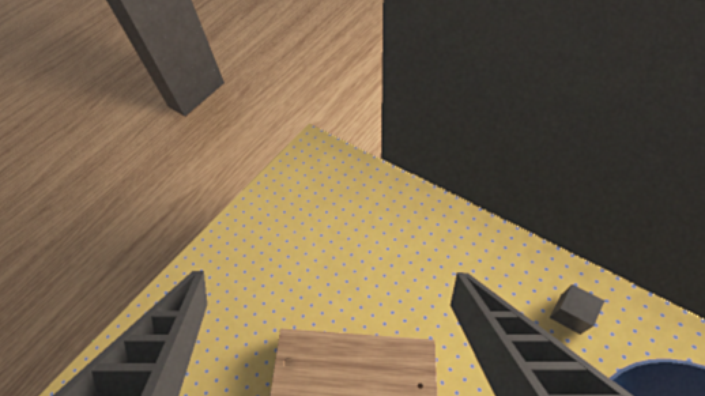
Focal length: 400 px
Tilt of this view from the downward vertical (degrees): 34
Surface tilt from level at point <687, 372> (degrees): 61
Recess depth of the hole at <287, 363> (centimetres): 0.3
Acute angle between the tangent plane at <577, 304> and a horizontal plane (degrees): 0
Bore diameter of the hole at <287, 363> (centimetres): 1.1
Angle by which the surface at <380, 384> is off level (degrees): 0
